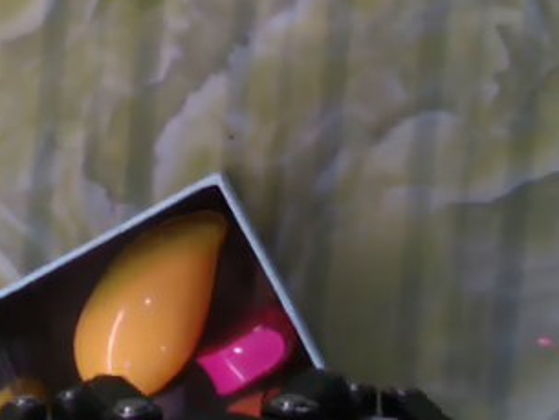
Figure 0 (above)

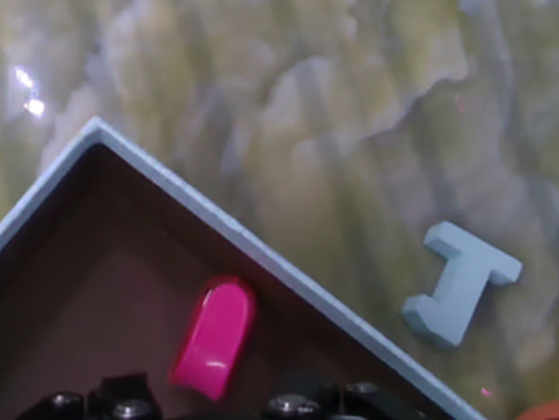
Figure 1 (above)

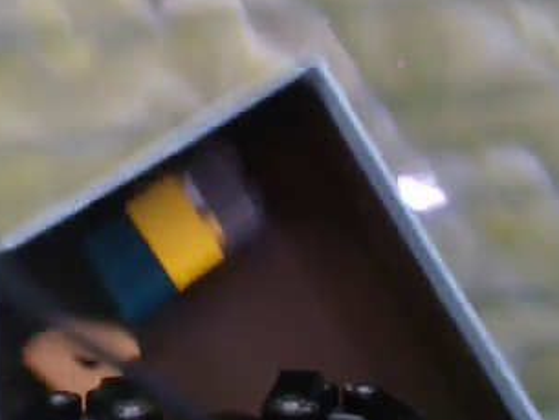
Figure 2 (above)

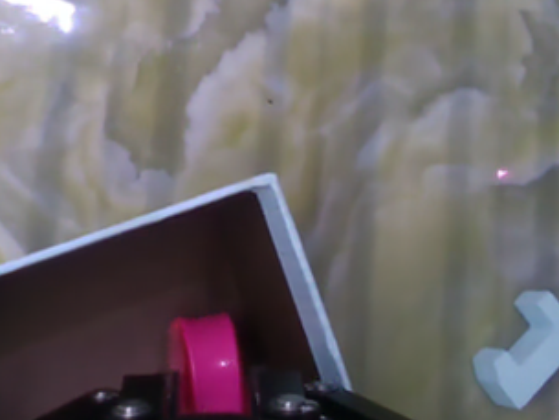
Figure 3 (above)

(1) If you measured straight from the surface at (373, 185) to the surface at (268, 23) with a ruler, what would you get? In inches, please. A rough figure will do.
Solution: 3 inches
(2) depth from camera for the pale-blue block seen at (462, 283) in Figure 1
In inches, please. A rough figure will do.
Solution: 12 inches
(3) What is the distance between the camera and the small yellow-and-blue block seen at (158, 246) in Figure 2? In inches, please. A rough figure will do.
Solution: 11 inches
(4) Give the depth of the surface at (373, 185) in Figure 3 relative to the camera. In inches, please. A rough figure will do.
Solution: 13 inches
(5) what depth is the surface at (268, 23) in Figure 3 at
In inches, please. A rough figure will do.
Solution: 12 inches
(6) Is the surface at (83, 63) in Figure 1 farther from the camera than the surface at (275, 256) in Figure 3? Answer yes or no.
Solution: yes
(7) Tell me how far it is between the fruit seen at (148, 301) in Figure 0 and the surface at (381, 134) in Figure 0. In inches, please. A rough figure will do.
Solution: 5 inches
